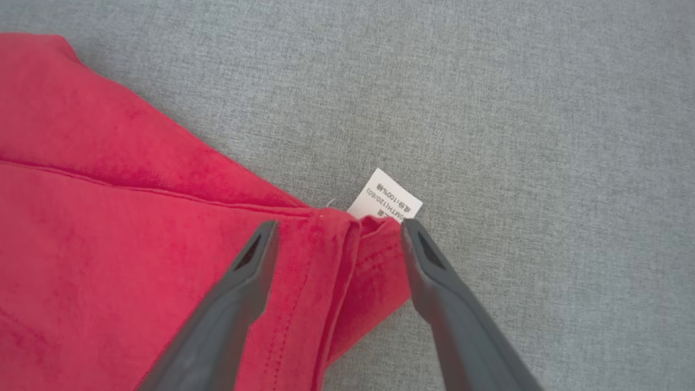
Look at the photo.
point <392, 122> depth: 0.142m
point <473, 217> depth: 0.136m
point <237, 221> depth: 0.119m
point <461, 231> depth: 0.135m
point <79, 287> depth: 0.116m
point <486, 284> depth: 0.133m
